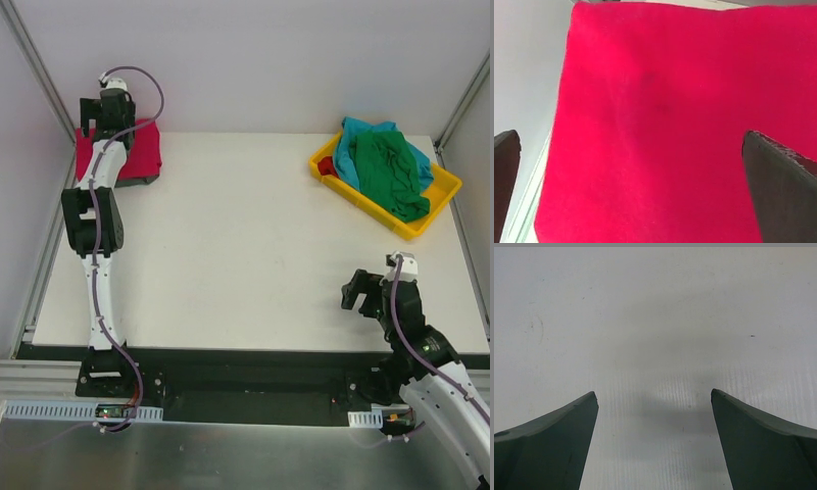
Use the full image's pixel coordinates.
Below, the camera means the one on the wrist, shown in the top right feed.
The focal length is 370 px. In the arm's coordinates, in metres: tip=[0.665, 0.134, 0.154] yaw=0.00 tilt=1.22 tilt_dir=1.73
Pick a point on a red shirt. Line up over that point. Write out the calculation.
Red shirt: pixel (726, 81)
Where the gripper would land: (687, 163)
Gap right in the image ≈ 0.026 m
Gap up in the image ≈ 0.047 m
Image right, in the arm's axes = (cos(yaw), sin(yaw)) = (cos(0.00), sin(0.00)) = (1.000, 0.000)
Image up, in the arm's axes = (-sin(yaw), cos(yaw)) = (0.000, 1.000)
Move = gap right × image right + gap up × image up = 0.026 × (1.000, 0.000) + 0.047 × (0.000, 1.000) = (0.026, 0.047) m
Goal = tip + move = (0.665, 0.134) + (0.026, 0.047) = (0.691, 0.181) m
Distance to move = √(0.026² + 0.047²) = 0.054 m
Already lined up (within 0.02 m)? 0.054 ≥ 0.02, so no
